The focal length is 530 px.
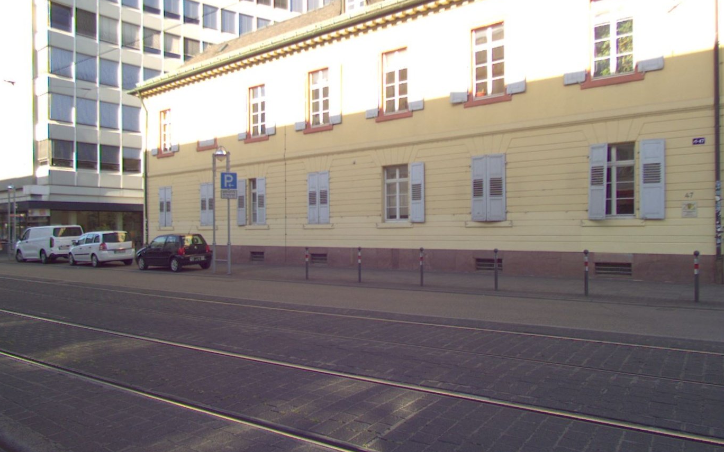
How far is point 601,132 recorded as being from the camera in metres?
15.0

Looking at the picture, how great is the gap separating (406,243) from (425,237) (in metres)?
0.80

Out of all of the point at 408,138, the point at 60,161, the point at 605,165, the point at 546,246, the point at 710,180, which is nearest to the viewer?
the point at 710,180

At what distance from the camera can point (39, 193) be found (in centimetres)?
3405

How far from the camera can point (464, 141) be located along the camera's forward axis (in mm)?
17324

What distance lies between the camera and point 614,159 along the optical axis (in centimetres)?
1501

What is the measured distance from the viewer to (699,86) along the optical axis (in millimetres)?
13764

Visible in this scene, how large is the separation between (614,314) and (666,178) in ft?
20.9

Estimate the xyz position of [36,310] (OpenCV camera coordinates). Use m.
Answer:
(-6.10, 1.54, 9.51)

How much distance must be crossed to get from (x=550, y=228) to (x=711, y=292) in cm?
452

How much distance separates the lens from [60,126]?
3639 cm

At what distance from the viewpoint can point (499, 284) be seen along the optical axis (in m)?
14.5

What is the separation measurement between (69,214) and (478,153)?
106 feet

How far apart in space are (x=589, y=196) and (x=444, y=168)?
451 cm

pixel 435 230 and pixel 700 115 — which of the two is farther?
pixel 435 230

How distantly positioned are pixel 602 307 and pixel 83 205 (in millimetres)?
35617

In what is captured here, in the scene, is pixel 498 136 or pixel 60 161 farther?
pixel 60 161

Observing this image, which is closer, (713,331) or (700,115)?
(713,331)

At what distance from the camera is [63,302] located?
1060 cm

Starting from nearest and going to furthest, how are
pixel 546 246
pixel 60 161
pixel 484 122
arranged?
pixel 546 246
pixel 484 122
pixel 60 161

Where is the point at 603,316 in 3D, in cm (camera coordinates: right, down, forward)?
(406, 150, 923)

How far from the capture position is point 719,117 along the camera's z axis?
44.0ft

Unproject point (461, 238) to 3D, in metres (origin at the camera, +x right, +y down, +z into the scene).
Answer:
(3.21, 0.40, 17.43)
